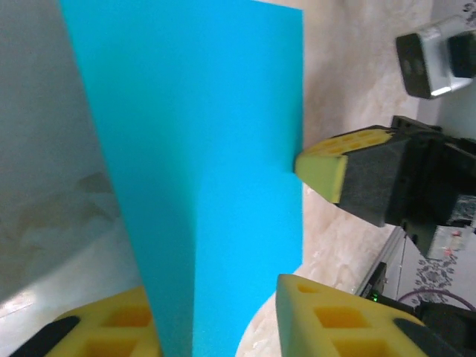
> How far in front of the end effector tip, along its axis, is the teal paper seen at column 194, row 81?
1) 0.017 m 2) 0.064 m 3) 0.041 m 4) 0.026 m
2)
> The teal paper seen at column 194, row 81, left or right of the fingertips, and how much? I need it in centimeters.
left: 1.8 cm
